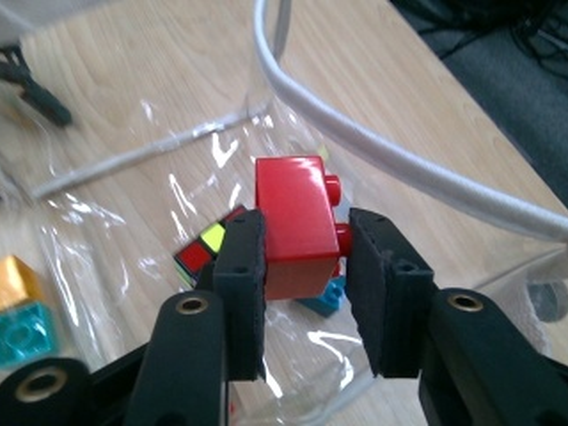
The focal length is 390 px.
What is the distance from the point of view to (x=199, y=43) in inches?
15.16

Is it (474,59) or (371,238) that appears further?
(474,59)

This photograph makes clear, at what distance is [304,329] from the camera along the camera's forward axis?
27.7 cm

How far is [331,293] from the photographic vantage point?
0.260 metres

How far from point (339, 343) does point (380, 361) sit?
208 millimetres

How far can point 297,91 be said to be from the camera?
11.8cm

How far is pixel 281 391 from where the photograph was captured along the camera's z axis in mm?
256

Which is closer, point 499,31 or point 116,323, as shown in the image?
point 116,323

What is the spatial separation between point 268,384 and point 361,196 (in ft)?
0.558

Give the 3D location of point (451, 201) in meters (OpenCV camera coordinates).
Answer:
(0.046, -0.003, 0.106)

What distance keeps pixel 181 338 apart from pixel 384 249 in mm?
45

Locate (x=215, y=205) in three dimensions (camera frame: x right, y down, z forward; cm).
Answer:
(-5.5, -0.6, 30.9)

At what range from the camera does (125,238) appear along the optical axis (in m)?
0.285

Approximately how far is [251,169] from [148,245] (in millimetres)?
106

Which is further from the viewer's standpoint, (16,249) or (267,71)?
(16,249)

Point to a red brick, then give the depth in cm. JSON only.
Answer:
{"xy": [295, 220], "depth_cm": 10.5}

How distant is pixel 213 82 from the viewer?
14.40 inches

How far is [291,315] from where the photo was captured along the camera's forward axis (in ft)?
0.919
